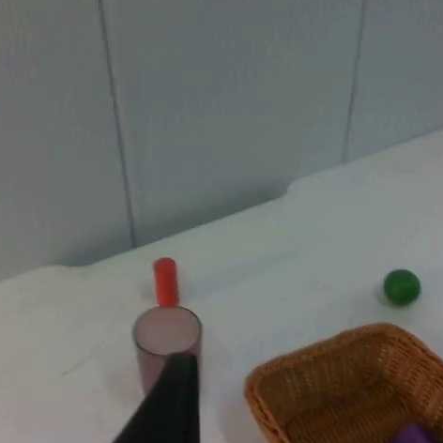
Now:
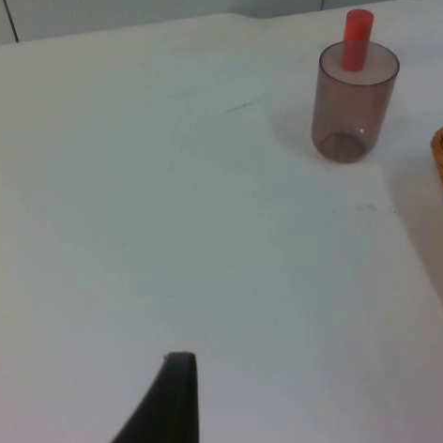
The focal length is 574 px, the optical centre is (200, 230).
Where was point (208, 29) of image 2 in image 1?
[32, 287]
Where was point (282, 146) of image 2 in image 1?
[118, 406]
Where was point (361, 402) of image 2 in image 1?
out of view
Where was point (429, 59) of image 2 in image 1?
[232, 284]
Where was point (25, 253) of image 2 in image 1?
out of view
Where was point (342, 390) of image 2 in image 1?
out of view
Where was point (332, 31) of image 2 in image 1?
[147, 270]
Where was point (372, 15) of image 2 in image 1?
[174, 262]
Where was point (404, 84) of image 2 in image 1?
[216, 314]
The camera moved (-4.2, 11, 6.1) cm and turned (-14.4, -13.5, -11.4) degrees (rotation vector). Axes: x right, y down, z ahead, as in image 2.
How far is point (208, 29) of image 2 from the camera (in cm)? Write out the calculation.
Match in image 1: (32, 287)
Lens distortion: small
Without the rotation = (32, 287) rotated by (14.4, 13.5, 11.4) degrees = (177, 122)
Parallax in y = 122 − 29 = 93 px
Pixels from centre = 122 − 230 = -108 px
Depth = (focal length × move down − pixels from centre × move ahead) ÷ parallax = (574 × 11 − (-108) × 6.1) ÷ 93 = (6314 − (-658.8)) ÷ 93 = 6972.8 ÷ 93 = 75.0 cm
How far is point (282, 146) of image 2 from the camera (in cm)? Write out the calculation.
Match in image 1: (118, 406)
Lens distortion: small
Without the rotation = (118, 406) rotated by (14.4, 13.5, 11.4) degrees = (237, 251)
Parallax in y = 251 − 146 = 105 px
Pixels from centre = 251 − 230 = 21 px
Depth = (focal length × move down − pixels from centre × move ahead) ÷ parallax = (574 × 11 − 21 × 6.1) ÷ 105 = (6314 − 128.1) ÷ 105 = 6185.9 ÷ 105 = 58.9 cm
